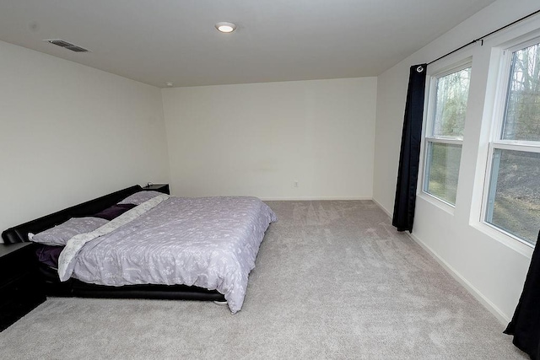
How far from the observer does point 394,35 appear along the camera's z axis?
263 cm

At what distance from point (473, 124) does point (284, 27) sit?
1861 millimetres

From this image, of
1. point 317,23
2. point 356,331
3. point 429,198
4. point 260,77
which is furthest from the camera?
point 260,77

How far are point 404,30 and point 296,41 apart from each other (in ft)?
3.45

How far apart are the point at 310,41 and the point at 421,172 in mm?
2060

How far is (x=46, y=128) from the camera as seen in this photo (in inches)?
112

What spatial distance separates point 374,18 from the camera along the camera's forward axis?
2193 mm

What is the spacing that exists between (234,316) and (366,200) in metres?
3.89

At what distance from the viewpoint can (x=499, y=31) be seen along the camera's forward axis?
1.92 m

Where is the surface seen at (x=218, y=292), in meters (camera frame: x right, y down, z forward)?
(-0.44, 0.97, 2.21)

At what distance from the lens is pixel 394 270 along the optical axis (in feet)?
8.63

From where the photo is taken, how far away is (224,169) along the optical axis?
18.0 feet

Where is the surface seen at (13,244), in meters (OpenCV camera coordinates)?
(-2.27, 0.58, 2.28)

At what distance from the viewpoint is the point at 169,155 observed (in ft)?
18.3

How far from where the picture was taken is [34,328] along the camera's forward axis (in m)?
2.01

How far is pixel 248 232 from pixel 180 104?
3733 millimetres

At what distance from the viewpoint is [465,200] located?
235cm

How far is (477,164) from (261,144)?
3.72m

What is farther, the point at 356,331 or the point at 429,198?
the point at 429,198

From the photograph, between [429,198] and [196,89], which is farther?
[196,89]

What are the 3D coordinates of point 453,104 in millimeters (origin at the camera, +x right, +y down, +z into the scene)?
(1933, -791, 2703)

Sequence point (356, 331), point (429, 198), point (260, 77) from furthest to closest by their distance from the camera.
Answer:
point (260, 77), point (429, 198), point (356, 331)

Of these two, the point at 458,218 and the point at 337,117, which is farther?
the point at 337,117
